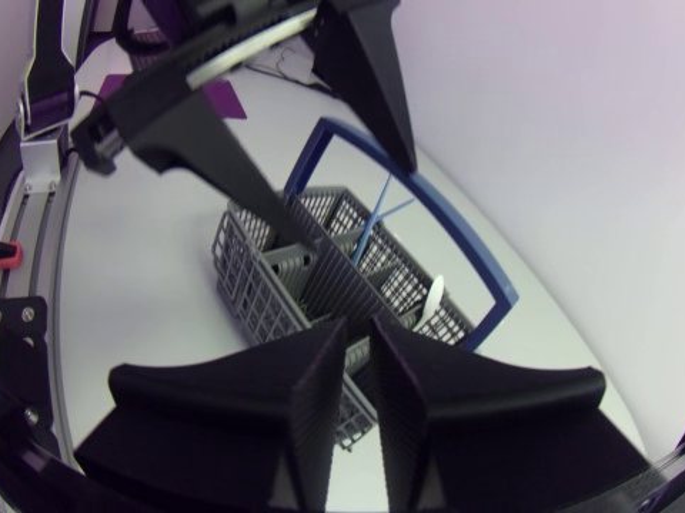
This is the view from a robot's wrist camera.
Prompt: Camera-to-upright spoon located at [431, 298] range?
[a] 131.1 centimeters
[b] 61.3 centimeters
[c] 28.6 centimeters
Response: c

Prompt: Which is closer: pixel [453, 261], pixel [521, 231]?
[a] pixel [453, 261]
[b] pixel [521, 231]
Response: a

Prompt: Can you tell how far pixel [114, 54] is from the camera?
[a] 31.9 centimeters
[b] 133.2 centimeters
[c] 65.2 centimeters
[d] 15.6 centimeters
Response: c

Prompt: What's the z-distance of pixel [437, 60] from the camera?
[a] 26.6 centimeters
[b] 47.4 centimeters
[c] 84.5 centimeters
Response: c

Prompt: what depth is pixel [497, 137] at
[a] 18.4 centimeters
[b] 148.9 centimeters
[c] 36.9 centimeters
[d] 74.2 centimeters
Response: d

Prompt: What depth would a depth sensor at the camera report for pixel [261, 329]?
[a] 13.5 centimeters
[b] 26.7 centimeters
Response: b

Prompt: pixel [277, 114] further than 30 centimeters from cam
[a] Yes
[b] No
Response: a

